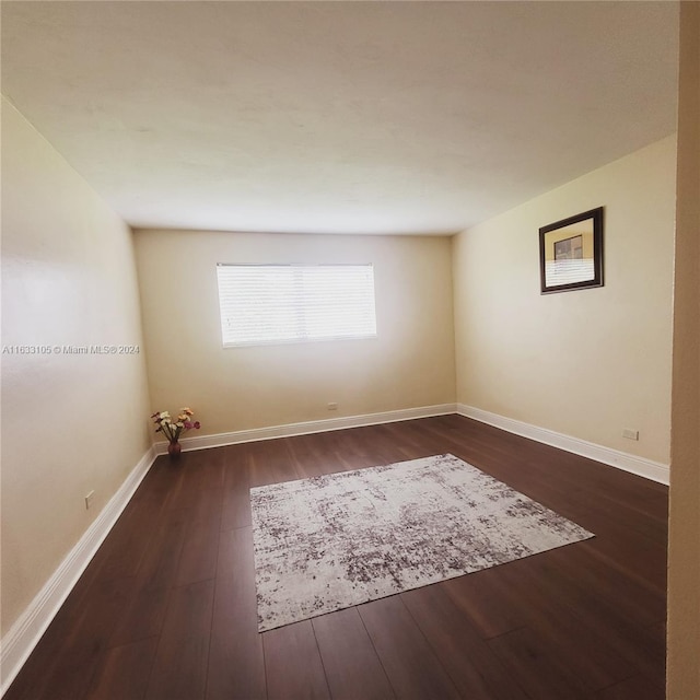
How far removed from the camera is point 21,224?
5.40ft

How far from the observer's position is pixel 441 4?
4.05 ft

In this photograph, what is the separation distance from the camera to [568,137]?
2.22 metres

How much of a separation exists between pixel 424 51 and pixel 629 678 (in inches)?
99.0

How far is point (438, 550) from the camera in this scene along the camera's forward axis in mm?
1922

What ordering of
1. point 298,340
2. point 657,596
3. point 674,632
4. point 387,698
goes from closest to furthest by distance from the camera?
point 674,632 → point 387,698 → point 657,596 → point 298,340

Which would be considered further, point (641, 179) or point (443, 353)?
point (443, 353)

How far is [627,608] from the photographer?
4.81 ft

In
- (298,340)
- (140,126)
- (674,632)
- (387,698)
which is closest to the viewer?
(674,632)

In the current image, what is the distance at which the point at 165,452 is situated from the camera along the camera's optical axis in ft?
12.3

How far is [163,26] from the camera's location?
1268mm

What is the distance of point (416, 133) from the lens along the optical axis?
82.2 inches

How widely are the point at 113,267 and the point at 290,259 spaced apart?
1.84 m

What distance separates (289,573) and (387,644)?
64cm

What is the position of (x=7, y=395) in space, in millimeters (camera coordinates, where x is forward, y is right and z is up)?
(1445, -1458, -193)

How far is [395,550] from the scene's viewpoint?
1.94 m

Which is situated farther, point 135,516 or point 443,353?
point 443,353

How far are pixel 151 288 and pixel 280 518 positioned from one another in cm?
285

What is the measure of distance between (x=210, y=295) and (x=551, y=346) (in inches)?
145

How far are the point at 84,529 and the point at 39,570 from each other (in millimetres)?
484

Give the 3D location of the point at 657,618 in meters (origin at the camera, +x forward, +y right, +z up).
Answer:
(1.41, 1.27, -1.11)

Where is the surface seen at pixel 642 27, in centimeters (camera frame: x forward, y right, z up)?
(137, 118, 130)
